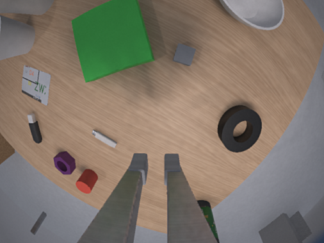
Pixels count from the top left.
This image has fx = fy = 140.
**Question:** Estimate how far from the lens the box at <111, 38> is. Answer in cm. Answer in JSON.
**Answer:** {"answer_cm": 12.7}

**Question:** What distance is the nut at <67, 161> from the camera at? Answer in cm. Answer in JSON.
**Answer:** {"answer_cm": 19.9}

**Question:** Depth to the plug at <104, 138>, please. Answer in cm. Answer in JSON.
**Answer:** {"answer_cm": 19.1}

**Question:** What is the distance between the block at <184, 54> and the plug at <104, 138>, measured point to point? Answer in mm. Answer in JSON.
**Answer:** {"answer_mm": 153}

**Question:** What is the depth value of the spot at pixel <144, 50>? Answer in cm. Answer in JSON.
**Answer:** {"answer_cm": 13.2}

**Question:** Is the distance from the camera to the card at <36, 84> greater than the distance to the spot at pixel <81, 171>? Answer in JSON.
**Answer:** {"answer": false}

